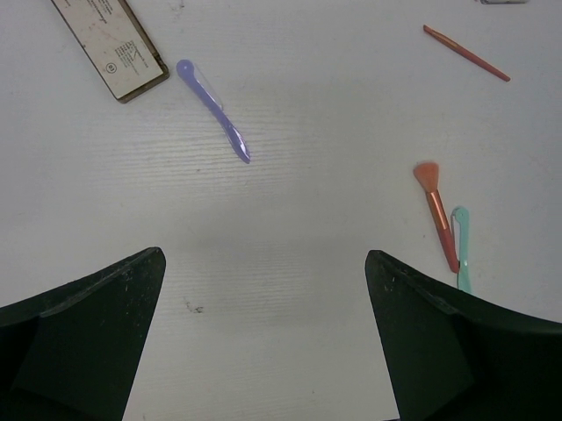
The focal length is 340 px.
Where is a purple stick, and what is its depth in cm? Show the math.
Location: (213, 109)
Edges: (179, 61), (249, 155)
Apparent span = √((249 − 179)² + (155 − 61)²) = 117 px
Actual span ≈ 10.2 cm
Distance from the camera = focal length × actual span / apparent span = 340 × 10.2 / 117 = 29.6 cm
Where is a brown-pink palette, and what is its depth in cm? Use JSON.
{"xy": [109, 44], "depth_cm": 28.2}
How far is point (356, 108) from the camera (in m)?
0.324
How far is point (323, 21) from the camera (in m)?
0.314
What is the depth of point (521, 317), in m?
0.076
